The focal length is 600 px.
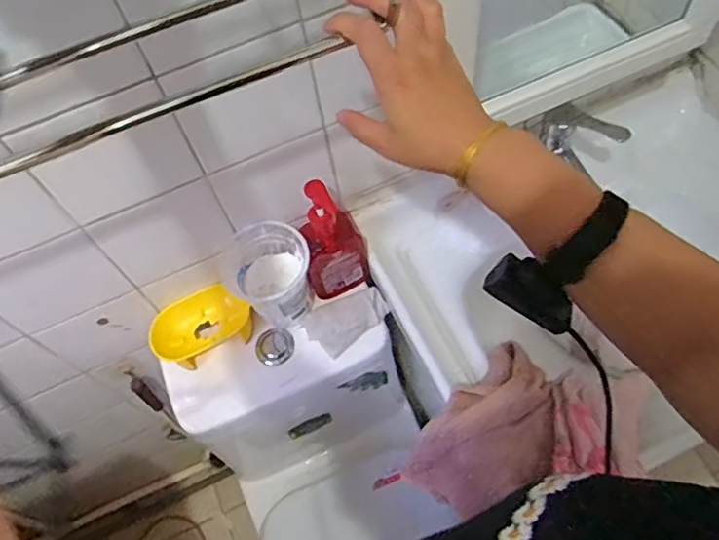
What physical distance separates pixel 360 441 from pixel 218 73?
735 mm

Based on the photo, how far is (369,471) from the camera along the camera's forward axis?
108.2 cm

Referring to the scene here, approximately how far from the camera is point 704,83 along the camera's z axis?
96.9cm

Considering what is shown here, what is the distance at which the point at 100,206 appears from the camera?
0.679 meters

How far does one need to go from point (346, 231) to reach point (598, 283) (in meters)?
0.484

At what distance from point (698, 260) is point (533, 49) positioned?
2.819 ft

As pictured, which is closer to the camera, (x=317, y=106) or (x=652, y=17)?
(x=317, y=106)

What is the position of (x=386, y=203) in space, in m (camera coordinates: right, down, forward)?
(0.040, -0.099, 0.883)

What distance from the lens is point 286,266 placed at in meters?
0.864

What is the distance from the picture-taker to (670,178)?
3.226ft

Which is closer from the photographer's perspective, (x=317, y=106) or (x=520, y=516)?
(x=520, y=516)

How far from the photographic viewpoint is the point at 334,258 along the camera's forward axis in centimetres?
85.4

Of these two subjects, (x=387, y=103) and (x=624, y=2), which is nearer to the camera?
(x=387, y=103)

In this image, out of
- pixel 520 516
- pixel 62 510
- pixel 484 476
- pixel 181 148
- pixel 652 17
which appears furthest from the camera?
pixel 62 510

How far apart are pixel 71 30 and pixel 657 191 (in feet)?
2.945

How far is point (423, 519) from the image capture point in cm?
105.0

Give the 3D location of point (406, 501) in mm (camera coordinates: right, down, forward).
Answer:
(84, 413, 1061)

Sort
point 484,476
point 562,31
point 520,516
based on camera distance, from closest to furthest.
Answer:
point 520,516, point 484,476, point 562,31

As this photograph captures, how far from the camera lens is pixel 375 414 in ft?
3.739

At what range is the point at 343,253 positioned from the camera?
33.69 inches

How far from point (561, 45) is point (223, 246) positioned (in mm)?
760

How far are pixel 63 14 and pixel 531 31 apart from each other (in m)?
0.900

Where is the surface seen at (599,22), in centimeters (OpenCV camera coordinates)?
(43.9, -45.1, 108.7)
